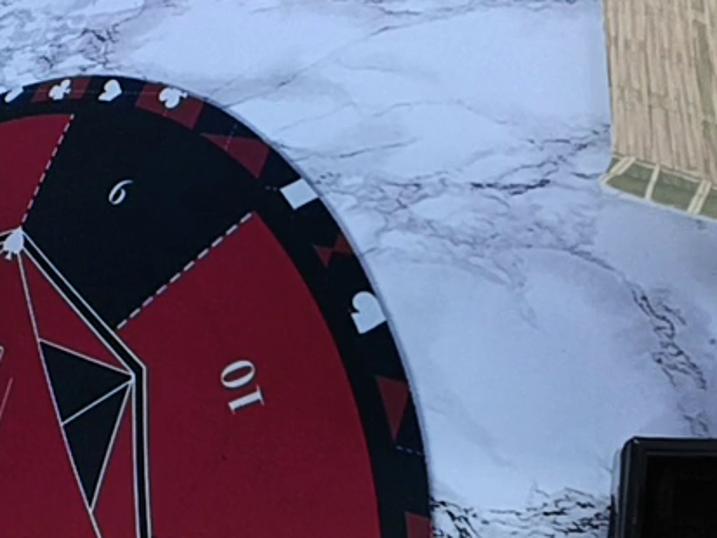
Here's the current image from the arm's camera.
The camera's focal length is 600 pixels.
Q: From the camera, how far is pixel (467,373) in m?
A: Approx. 0.202 metres.
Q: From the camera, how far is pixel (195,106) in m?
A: Approx. 0.272 metres.
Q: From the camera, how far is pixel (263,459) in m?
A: Approx. 0.205 metres.
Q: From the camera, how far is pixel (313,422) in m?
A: Approx. 0.206 metres.
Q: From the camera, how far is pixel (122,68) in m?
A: Approx. 0.299 metres.
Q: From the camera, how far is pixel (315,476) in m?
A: Approx. 0.199 metres.
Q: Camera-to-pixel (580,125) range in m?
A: Approx. 0.226 metres.
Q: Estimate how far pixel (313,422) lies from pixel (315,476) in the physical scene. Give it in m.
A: Approx. 0.019 metres.
